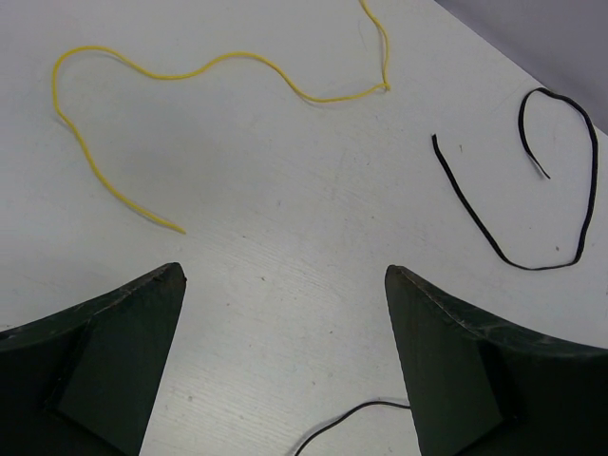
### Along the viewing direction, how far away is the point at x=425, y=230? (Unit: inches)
The depth is 17.9 inches.

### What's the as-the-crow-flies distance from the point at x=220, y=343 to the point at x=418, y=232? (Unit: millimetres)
About 261 millimetres, straight-line.

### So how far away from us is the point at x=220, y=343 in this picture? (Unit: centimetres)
Somewhere near 36.5 centimetres.

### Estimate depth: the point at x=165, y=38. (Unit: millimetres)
It's about 380 millimetres away.

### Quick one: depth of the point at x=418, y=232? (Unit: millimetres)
Roughly 451 millimetres.

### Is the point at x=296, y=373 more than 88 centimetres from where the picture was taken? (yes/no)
no

